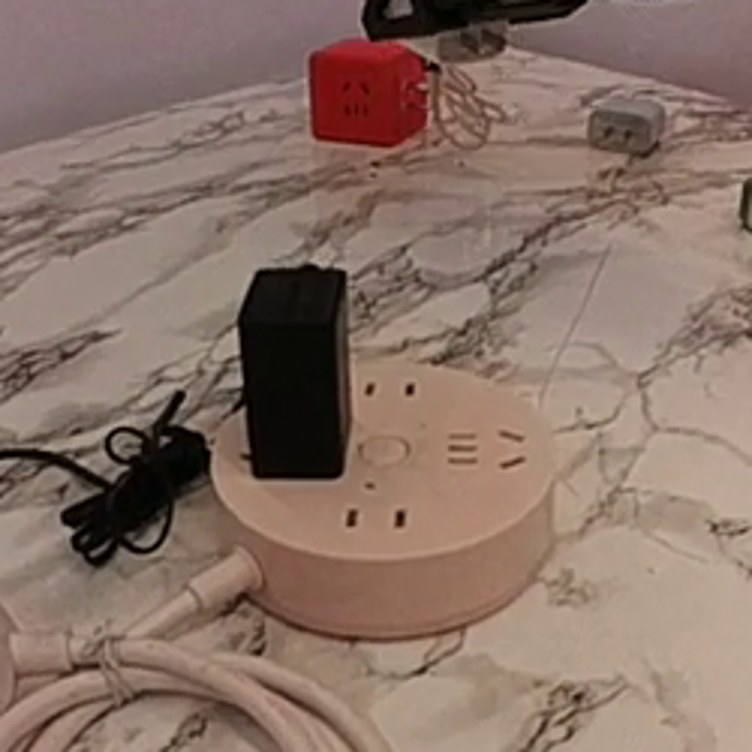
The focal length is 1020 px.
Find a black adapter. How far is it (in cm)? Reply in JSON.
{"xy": [293, 326], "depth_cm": 25.5}
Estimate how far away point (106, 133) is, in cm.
67.4
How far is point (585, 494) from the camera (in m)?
0.325
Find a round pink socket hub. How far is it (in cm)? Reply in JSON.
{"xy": [413, 545], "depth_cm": 25.8}
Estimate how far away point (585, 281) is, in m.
0.457
